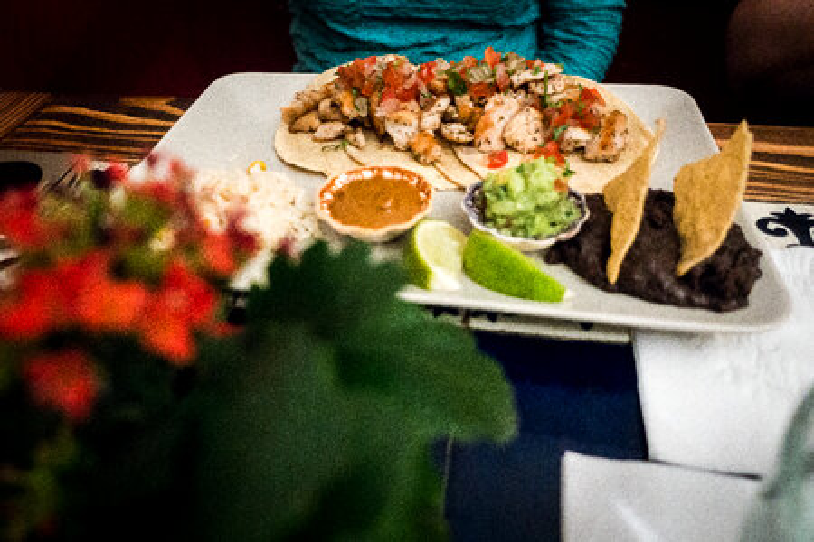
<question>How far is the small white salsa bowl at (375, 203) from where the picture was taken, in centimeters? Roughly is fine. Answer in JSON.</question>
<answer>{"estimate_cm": 41}</answer>
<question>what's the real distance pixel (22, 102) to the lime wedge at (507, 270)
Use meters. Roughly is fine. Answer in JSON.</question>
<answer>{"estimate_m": 0.38}</answer>
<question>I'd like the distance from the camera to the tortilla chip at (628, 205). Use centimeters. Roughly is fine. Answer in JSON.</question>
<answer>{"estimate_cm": 36}</answer>
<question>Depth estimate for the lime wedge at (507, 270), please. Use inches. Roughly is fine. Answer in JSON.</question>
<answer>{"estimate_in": 14}</answer>
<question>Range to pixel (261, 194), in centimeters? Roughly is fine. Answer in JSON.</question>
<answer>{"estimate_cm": 41}</answer>
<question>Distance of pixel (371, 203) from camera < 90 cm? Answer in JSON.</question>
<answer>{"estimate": true}</answer>
